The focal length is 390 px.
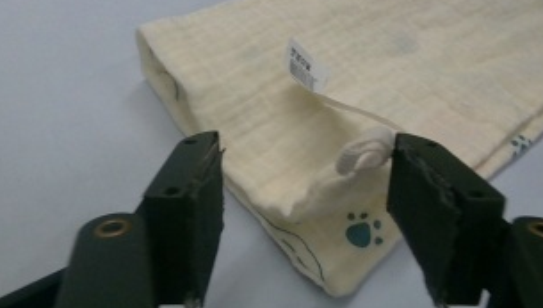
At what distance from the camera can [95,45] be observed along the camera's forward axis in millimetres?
194

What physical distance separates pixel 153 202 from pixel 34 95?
0.426 feet

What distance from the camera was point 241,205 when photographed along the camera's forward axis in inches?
5.96

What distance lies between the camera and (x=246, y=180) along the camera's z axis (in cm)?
15.0

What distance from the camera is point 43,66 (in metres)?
0.18

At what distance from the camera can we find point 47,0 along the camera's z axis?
0.689 feet

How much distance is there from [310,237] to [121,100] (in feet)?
0.34

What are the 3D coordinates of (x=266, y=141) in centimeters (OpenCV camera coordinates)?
(-0.2, -0.5, 16.6)

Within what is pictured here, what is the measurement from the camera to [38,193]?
0.472 feet

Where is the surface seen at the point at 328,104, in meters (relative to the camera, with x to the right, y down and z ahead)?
(0.027, -0.023, 0.180)

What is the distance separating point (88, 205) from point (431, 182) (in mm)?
120

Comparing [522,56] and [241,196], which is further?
[522,56]

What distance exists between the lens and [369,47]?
22.0 cm

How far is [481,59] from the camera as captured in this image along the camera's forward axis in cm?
22.8

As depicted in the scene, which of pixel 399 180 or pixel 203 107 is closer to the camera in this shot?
pixel 399 180

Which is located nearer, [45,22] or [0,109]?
[0,109]

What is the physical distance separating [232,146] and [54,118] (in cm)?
7.6
